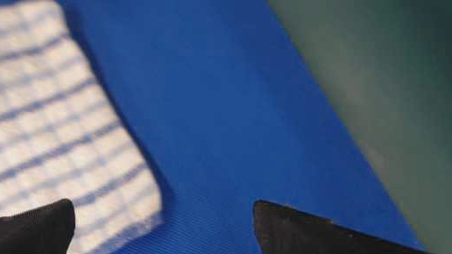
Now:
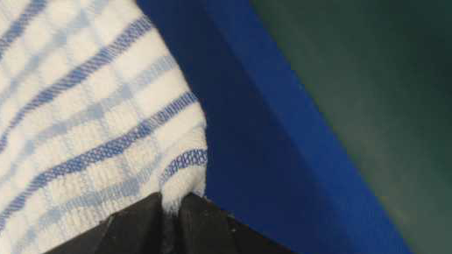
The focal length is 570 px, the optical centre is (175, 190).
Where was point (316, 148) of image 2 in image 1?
[296, 93]
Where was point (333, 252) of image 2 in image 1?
[309, 193]
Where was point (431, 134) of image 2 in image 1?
[411, 80]
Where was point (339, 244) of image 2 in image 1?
[316, 185]
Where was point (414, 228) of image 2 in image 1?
[391, 170]
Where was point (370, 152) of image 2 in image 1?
[349, 98]
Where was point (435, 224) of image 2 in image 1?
[412, 167]
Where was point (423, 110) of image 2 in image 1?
[404, 57]
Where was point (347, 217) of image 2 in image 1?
[324, 160]
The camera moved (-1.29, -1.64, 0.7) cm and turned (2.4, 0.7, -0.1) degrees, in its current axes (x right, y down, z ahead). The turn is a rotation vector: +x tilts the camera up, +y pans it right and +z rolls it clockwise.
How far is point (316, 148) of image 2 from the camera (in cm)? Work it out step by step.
Same point in image 1: (296, 93)
Lens distortion: small
With the camera's turn undone = (296, 93) rotated by (-2.4, -0.7, 0.1) degrees = (288, 118)
Parallax in y = 118 - 148 = -30 px
Pixels from centre = 118 - 190 = -72 px
Depth = (focal length * move down - pixels from centre * move ahead) / parallax = (570 * (-1.64) - (-72) * 0.7) / (-30) = (-934.8 - (-50.4)) / (-30) = -884.4 / (-30) = 29.5 cm
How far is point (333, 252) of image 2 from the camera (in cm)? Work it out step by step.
Same point in image 1: (309, 193)
Lens distortion: small
With the camera's turn undone = (309, 193) rotated by (-2.4, -0.7, 0.1) degrees = (302, 217)
Parallax in y = 217 - 252 = -35 px
Pixels from centre = 217 - 190 = 27 px
Depth = (focal length * move down - pixels from centre * move ahead) / parallax = (570 * (-1.64) - 27 * 0.7) / (-35) = (-934.8 - 18.9) / (-35) = -953.7 / (-35) = 27.2 cm
